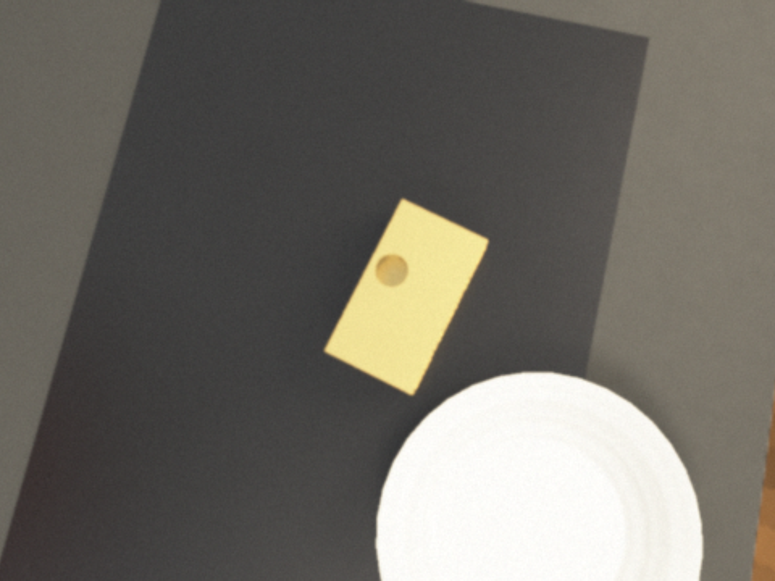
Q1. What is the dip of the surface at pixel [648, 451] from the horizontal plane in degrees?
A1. 27 degrees

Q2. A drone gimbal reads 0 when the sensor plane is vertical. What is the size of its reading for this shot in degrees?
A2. 81 degrees

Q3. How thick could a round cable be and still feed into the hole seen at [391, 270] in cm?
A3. 2.5 cm

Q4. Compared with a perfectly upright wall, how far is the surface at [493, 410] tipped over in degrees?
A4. 64 degrees

